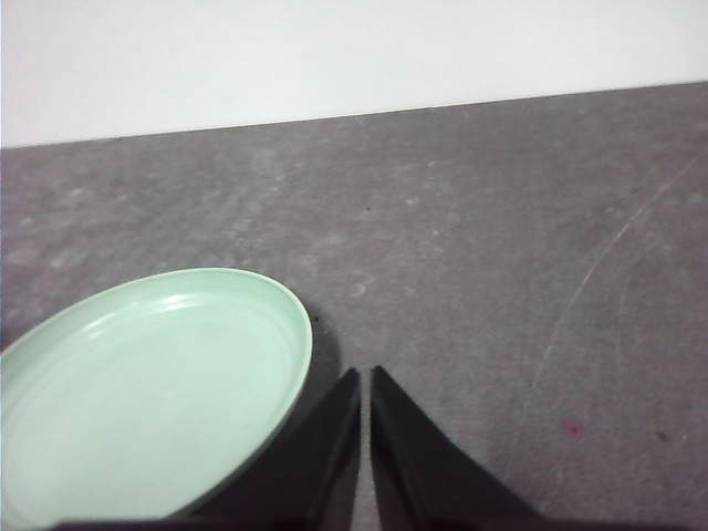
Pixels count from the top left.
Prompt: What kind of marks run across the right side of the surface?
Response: Faint, pale lines like scratches

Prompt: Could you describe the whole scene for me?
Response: A smooth, light green dish with nothing visible in it rests on a mottled dark grey surface, partly cut off at the left. Two dark gripper fingers reach in from the bottom, and a plain whitish area lies beyond the surface's far edge. The surface has some pale lines and a small pinkish-red spot on the right.

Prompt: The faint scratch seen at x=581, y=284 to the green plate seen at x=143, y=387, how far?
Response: About 11.2 inches.

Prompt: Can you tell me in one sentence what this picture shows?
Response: A pale green plate or shallow dish sits on a dark grey surface, with the dark tips of a gripper at the bottom edge.

